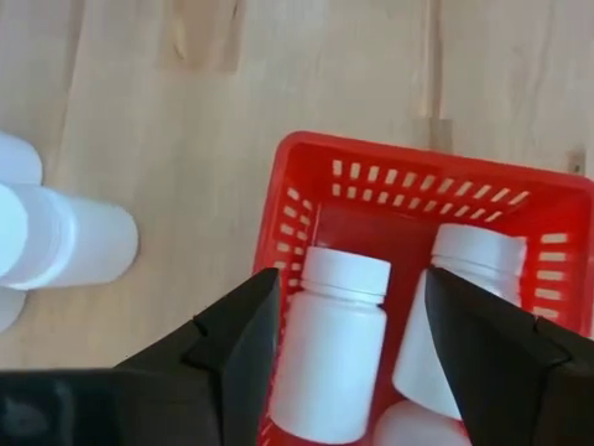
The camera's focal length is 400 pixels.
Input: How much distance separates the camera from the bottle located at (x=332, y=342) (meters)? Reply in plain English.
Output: From where the picture was taken, the bottle located at (x=332, y=342) is about 0.151m away.
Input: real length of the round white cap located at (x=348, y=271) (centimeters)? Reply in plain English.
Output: The estimated length of the round white cap located at (x=348, y=271) is 3.4cm.
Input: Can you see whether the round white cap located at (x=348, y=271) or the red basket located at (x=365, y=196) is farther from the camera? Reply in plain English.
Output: Comparing the red basket located at (x=365, y=196) and the round white cap located at (x=348, y=271), the more distant object is the red basket.
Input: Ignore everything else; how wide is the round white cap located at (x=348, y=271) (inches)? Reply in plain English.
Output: The true width of the round white cap located at (x=348, y=271) is 0.6in.
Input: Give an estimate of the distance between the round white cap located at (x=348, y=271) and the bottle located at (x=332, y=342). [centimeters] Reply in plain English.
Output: The distance separating the round white cap located at (x=348, y=271) and the bottle located at (x=332, y=342) is roughly 2.7cm.
